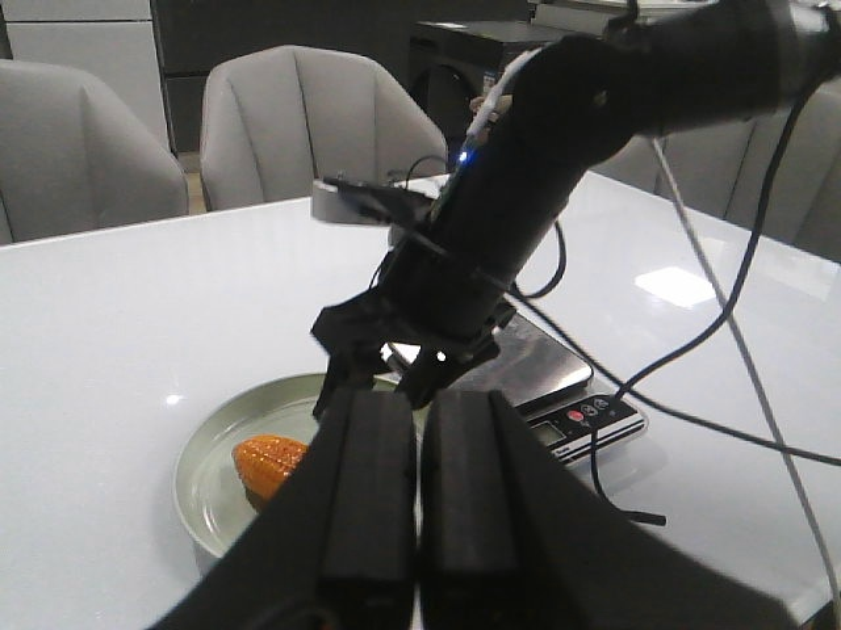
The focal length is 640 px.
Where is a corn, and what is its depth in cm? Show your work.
Pixel: (267, 460)
Edge pixels: (244, 483), (280, 437)
Span in pixels = √((280 − 244)² + (483 − 437)²) = 58 px
Physical span ≈ 3.7 cm
Depth = focal length × physical span ÷ span in pixels = 640 × 3.7 ÷ 58 = 40.8 cm
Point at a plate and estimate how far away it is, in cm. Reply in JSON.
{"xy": [214, 508], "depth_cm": 42.5}
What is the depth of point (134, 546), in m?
0.412
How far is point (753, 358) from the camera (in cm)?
63.5
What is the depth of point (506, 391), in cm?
50.6
